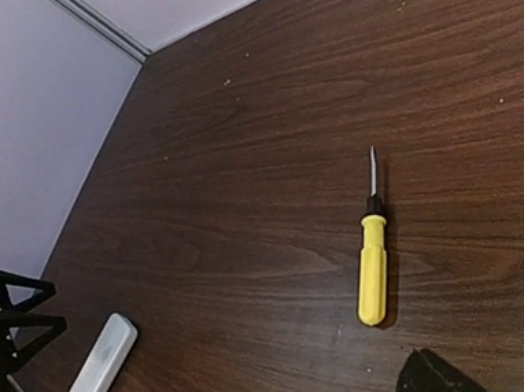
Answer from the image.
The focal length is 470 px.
Query: In the photo, does the screwdriver at (x=372, y=272) appear to the left of the hand? Reply YES or NO.
Result: NO
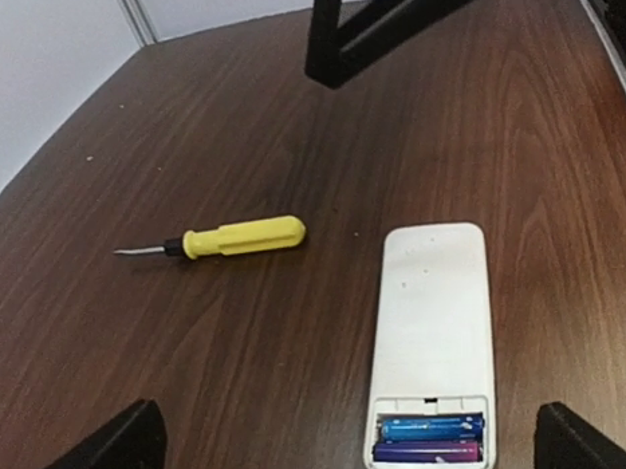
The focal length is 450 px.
Query: In the photo, does the yellow-handled screwdriver at (x=274, y=233) appear to the left of the hand? Reply YES or NO.
Result: YES
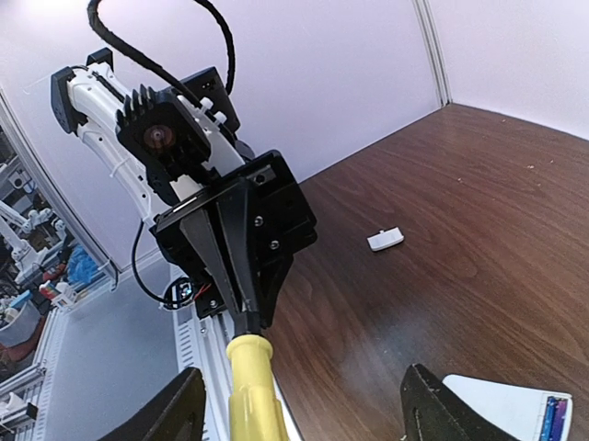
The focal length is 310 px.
Query: In the photo, does the yellow handle at (x=256, y=415) appear to the left of the hand? Reply YES or NO.
Result: YES
